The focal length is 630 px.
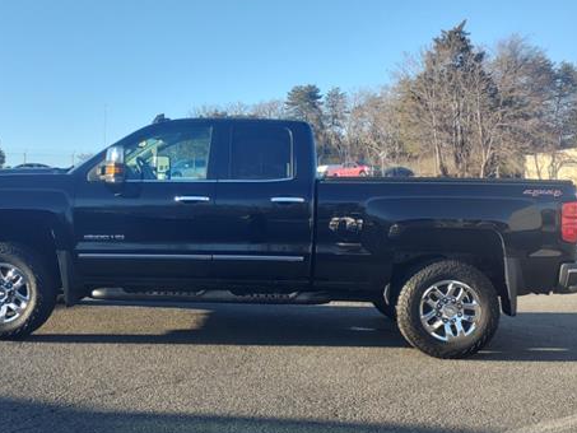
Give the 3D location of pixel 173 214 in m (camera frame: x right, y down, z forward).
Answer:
(-1.08, -0.02, 5.91)

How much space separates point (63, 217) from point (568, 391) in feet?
15.2

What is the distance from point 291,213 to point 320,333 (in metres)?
1.66

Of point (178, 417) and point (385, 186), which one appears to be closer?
point (178, 417)

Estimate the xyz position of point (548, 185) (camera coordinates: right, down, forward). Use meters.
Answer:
(2.42, -0.29, 6.02)

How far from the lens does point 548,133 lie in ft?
128

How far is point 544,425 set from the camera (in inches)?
171

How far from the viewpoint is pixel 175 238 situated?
19.4 ft

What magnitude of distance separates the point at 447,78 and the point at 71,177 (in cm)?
3355

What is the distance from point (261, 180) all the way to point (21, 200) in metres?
2.31

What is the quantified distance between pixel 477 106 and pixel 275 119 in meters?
31.0

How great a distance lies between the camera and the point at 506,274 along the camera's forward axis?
5.93 m

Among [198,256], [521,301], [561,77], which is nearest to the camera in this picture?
[198,256]

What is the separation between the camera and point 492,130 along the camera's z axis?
1391 inches

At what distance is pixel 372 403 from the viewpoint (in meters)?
4.67

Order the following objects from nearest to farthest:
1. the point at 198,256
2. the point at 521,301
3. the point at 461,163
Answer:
1. the point at 198,256
2. the point at 521,301
3. the point at 461,163

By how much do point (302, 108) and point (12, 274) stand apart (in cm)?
4563

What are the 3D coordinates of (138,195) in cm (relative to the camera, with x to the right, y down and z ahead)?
(-143, -20, 593)

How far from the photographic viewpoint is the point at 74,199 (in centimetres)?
595

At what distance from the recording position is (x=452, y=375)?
5436 millimetres

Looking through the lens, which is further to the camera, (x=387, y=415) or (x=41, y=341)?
(x=41, y=341)

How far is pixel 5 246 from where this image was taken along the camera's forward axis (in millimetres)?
5927

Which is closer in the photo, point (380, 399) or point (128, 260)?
point (380, 399)
